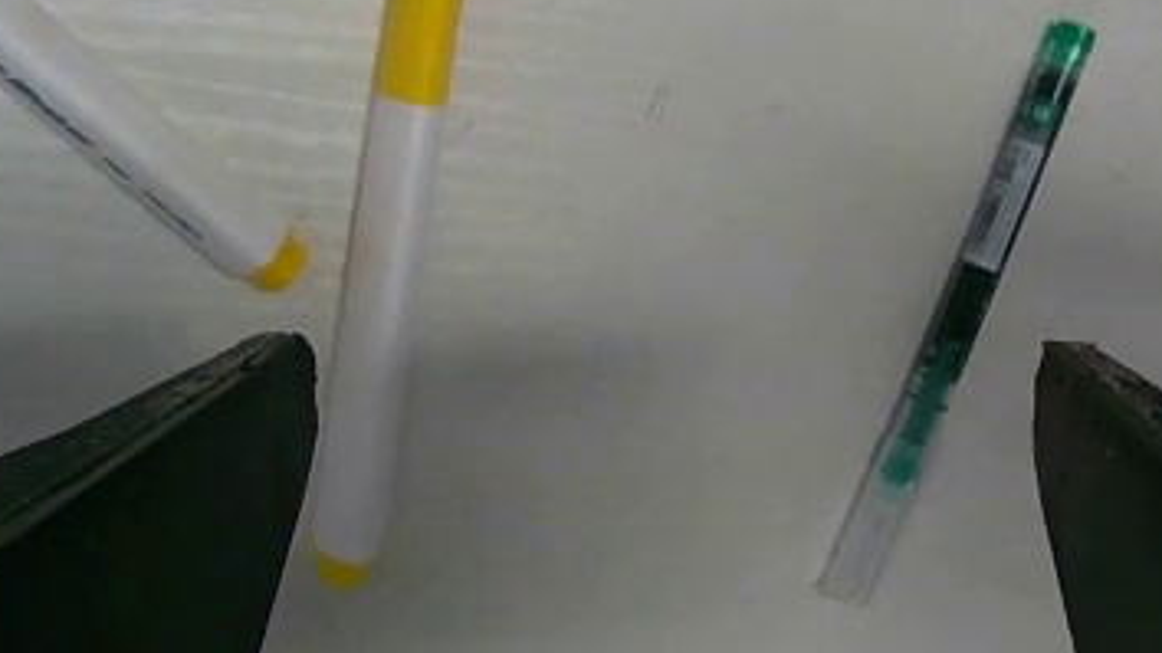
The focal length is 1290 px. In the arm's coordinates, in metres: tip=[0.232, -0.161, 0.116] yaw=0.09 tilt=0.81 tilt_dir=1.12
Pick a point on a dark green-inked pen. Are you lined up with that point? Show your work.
Dark green-inked pen: pixel (966, 310)
Spot straight below the gripper: (427, 212)
Offset right in the picture ~ 0.122 m
Offset up in the picture ~ -0.033 m
Picture right, in the arm's axes = (cos(yaw), sin(yaw)) = (cos(0.09), sin(0.09)) = (0.996, 0.090)
Picture up, in the arm's axes = (-sin(yaw), cos(yaw)) = (-0.090, 0.996)
Move = offset right * picture right + offset up * picture up = 0.122 * (0.996, 0.090) + (-0.033) * (-0.090, 0.996) = (0.124, -0.022) m
Goal = tip + move = (0.232, -0.161) + (0.124, -0.022) = (0.356, -0.183) m
Length of the move = sqrt(0.124**2 + (-0.022)**2) = 0.126 m
Lined up (within 0.02 m)? 0.126 >= 0.02, so no
